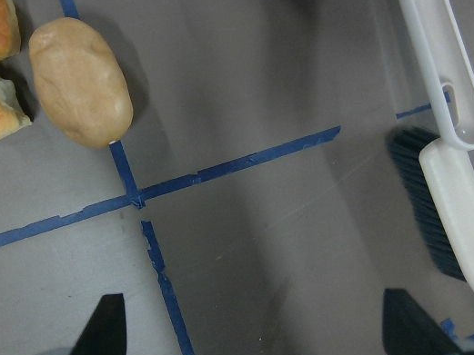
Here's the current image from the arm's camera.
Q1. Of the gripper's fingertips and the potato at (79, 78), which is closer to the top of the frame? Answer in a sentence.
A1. The potato at (79, 78) is closer to the top edge than the gripper's fingertips.

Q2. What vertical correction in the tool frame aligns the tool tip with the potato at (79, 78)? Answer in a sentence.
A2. In gripper coordinates, the vertical delta from the gripper's pointing axis to the potato at (79, 78) is 92mm up.

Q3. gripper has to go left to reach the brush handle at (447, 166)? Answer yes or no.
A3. No

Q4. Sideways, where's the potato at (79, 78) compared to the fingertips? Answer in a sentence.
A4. Measured left/right from the fingertips, the potato at (79, 78) sits 104mm left.

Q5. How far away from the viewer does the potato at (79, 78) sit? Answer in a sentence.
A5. The camera is separated from the potato at (79, 78) by 276mm.

